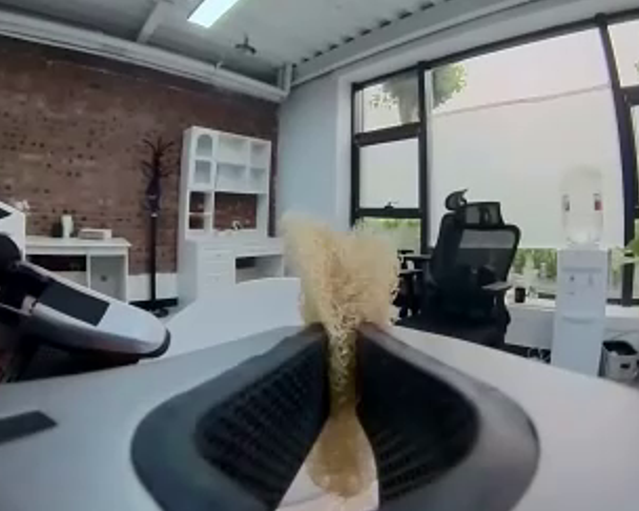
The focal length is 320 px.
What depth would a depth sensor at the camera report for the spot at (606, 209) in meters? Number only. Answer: 1.73
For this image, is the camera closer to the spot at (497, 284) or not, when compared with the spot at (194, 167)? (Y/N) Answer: Y.
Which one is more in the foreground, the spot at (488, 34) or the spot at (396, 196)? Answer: spot at (488, 34)
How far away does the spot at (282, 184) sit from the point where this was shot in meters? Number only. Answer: 3.90
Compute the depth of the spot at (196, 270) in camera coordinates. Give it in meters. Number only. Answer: 3.00
